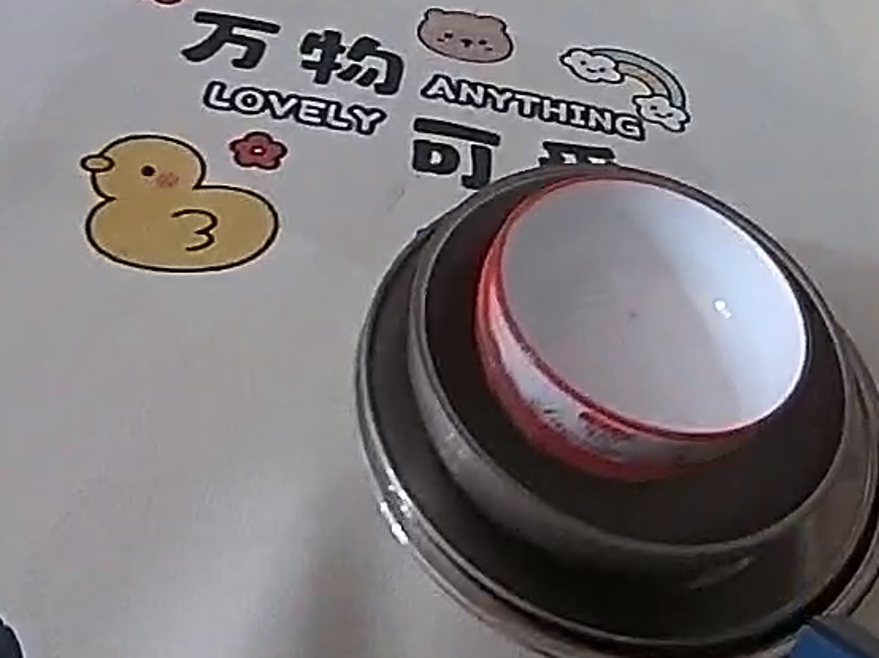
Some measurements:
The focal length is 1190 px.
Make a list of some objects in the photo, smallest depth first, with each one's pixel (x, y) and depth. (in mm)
1. dark metal bowl: [816, 452], 300 mm
2. red and white bowl: [627, 327], 302 mm
3. teddy bear cartoon drawing: [454, 34], 473 mm

